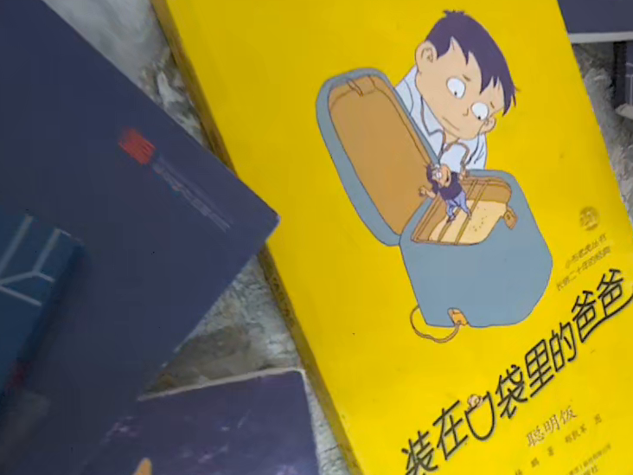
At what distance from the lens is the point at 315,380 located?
0.618 feet

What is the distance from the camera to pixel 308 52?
0.647 ft

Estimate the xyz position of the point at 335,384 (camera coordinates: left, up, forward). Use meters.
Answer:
(-0.006, -0.043, 0.183)

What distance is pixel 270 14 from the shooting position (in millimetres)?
196

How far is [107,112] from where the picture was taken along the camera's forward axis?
0.168 m

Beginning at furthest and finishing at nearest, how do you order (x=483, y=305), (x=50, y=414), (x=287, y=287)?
1. (x=483, y=305)
2. (x=287, y=287)
3. (x=50, y=414)

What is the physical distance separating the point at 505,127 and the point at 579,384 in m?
0.098

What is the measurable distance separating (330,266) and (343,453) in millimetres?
57

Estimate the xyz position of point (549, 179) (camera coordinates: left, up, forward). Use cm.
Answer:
(-9.0, 2.2, 21.8)

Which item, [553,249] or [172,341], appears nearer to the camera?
[172,341]

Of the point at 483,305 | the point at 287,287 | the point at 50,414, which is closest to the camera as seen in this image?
the point at 50,414

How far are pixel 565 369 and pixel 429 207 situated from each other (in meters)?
0.081

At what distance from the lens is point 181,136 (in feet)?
0.564

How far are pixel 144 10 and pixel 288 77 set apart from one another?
0.136 feet

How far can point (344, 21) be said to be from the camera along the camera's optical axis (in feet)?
0.666

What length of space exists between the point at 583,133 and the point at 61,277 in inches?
7.20

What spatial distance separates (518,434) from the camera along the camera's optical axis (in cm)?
19.9

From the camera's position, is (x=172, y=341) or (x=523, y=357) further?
(x=523, y=357)

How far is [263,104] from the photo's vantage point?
0.625 feet

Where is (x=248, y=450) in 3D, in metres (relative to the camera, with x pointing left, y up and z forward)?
(0.018, -0.055, 0.166)

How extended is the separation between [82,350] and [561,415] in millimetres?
158

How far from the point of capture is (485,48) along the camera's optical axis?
217mm

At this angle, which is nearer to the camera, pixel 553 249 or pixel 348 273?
pixel 348 273
